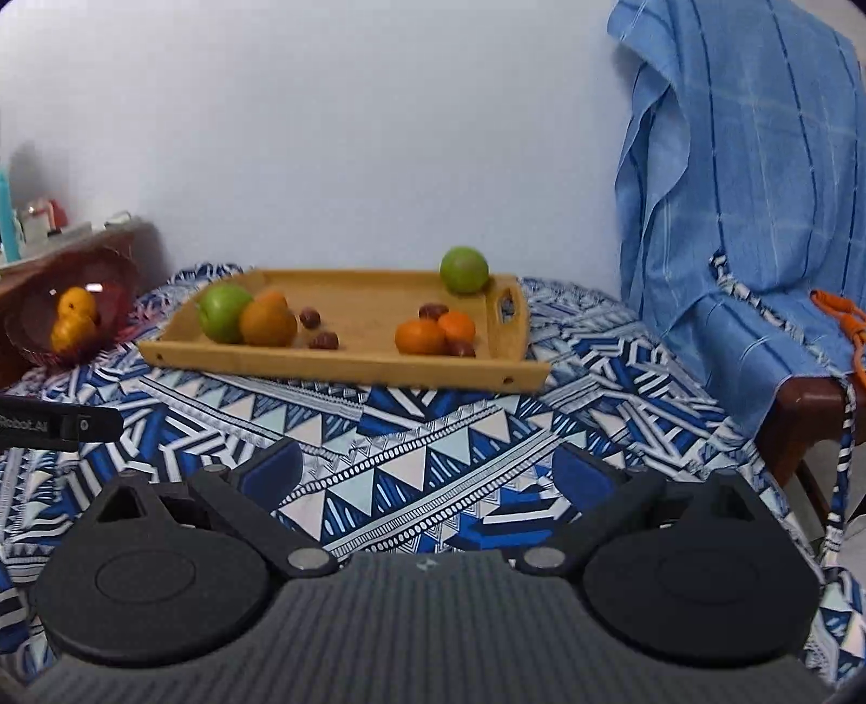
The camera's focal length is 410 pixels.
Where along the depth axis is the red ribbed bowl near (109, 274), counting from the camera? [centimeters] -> 44.1cm.
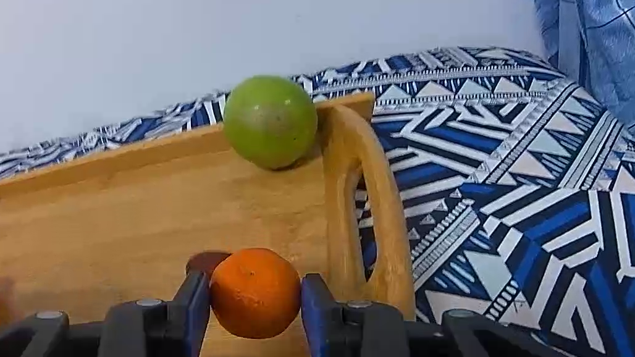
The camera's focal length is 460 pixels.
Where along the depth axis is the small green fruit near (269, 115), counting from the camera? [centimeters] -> 26.7cm.
